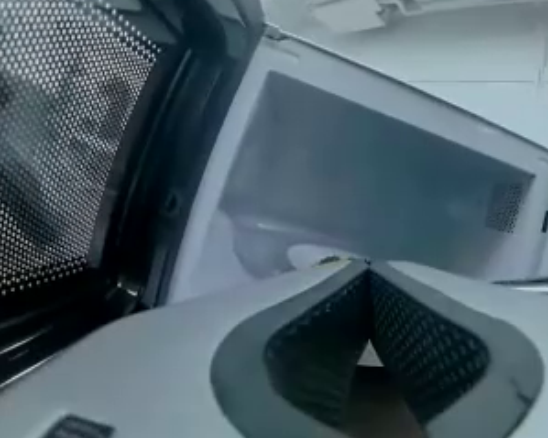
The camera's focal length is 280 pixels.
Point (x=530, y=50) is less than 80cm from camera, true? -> No.
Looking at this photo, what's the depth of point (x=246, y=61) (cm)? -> 17cm.
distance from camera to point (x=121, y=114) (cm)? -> 12cm.
